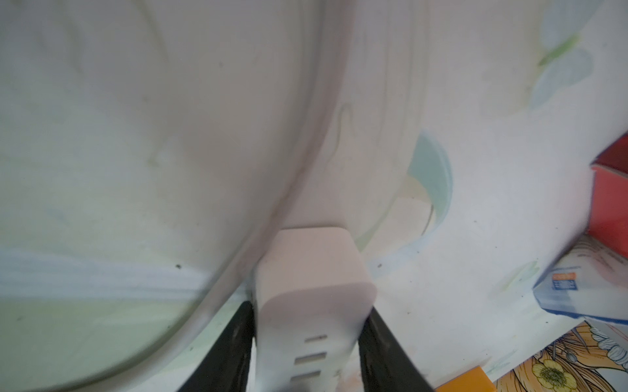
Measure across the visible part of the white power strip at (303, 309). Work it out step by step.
Actual size ~ 4.0 cm
Endpoints: (255, 309), (370, 310)
Size in pixels = sqrt((370 - 255)**2 + (310 - 309)**2) = 115 px
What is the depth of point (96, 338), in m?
0.08
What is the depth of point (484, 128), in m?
0.09
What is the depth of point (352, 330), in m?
0.08
